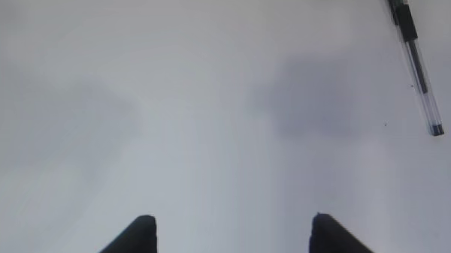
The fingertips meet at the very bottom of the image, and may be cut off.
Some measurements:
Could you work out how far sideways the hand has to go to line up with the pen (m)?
0.170 right

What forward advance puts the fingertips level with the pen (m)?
0.203

